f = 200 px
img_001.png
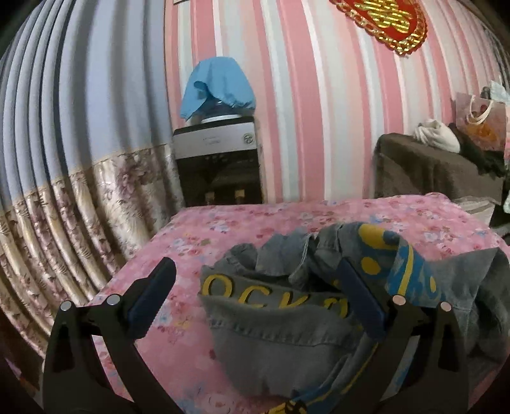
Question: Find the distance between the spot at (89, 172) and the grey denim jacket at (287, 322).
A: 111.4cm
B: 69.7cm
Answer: B

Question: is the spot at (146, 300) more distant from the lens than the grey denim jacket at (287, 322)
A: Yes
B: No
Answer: B

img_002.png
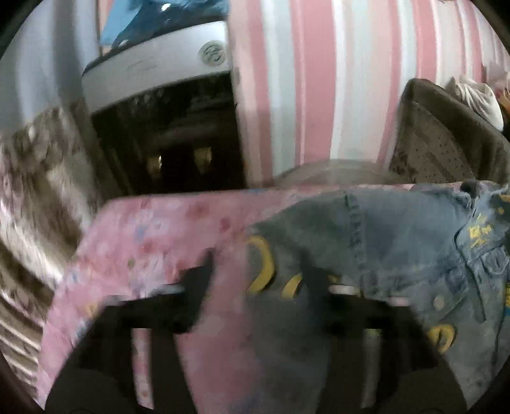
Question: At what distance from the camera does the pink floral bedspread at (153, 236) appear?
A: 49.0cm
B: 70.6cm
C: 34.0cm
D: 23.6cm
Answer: D

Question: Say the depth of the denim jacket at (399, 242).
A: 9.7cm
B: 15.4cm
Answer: B

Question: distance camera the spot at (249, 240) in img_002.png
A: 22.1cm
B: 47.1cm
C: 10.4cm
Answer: A

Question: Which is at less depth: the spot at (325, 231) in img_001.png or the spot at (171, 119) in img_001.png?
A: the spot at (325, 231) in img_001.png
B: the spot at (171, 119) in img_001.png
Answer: A

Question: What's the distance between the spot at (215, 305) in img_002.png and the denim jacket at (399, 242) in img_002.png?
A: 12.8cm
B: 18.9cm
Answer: B

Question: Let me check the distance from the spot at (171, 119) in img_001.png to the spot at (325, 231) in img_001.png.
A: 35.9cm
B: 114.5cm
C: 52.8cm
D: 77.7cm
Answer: B

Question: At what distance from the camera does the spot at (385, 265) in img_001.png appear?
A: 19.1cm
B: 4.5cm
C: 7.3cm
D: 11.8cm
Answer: D

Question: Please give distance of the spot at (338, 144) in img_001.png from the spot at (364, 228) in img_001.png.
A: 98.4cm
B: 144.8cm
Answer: A

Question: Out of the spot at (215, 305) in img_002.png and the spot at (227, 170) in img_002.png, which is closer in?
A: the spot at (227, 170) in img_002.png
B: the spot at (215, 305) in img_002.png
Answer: B

